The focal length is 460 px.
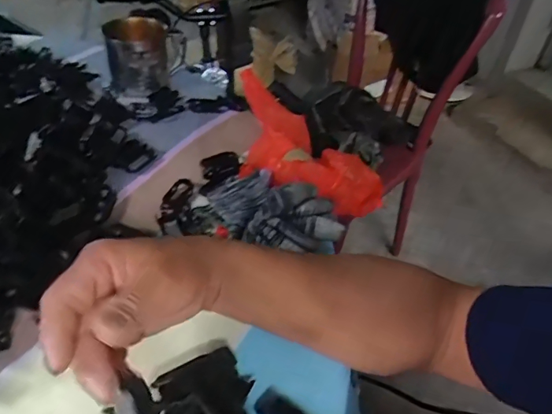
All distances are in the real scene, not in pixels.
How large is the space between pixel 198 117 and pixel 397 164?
2.669 ft

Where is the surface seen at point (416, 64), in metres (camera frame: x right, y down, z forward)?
(0.408, -0.414, 1.339)

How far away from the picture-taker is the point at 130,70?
68.9 cm

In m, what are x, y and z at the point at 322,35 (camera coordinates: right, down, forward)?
(0.243, -0.898, 2.412)

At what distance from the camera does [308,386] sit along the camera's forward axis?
14.84 inches

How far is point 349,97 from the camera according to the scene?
1.230m

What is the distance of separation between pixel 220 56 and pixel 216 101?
76.2 cm

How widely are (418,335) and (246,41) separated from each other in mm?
1079

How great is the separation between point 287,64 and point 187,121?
204.5cm

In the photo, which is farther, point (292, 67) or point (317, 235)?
point (292, 67)

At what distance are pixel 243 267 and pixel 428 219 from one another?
155.3 centimetres

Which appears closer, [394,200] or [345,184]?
[345,184]

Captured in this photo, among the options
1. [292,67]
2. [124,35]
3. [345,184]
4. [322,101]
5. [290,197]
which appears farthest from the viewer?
[292,67]

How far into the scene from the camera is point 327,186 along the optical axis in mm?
543

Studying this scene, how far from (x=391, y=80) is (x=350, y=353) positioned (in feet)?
6.581

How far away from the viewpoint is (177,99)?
68.7cm

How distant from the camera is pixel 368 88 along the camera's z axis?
239.8cm

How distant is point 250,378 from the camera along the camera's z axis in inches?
14.70

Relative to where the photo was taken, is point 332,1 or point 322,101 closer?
point 322,101

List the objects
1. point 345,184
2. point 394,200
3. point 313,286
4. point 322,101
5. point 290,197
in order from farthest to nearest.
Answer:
1. point 394,200
2. point 322,101
3. point 345,184
4. point 290,197
5. point 313,286

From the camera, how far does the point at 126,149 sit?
0.594 metres

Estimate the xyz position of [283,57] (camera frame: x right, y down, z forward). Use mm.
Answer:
(39, -820, 2540)

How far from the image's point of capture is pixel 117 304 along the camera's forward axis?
26.4 cm
